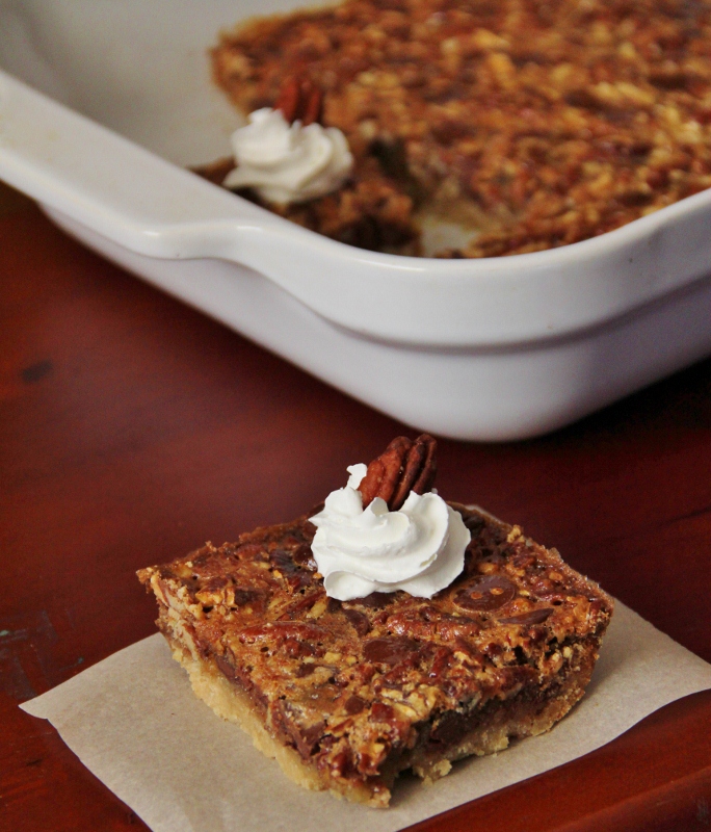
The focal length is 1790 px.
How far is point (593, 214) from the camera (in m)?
0.395
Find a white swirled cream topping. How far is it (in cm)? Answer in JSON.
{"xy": [387, 544], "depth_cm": 31.7}
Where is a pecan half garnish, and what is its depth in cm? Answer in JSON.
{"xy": [400, 471], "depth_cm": 32.8}
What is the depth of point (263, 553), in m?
0.331
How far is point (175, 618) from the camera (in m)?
0.326
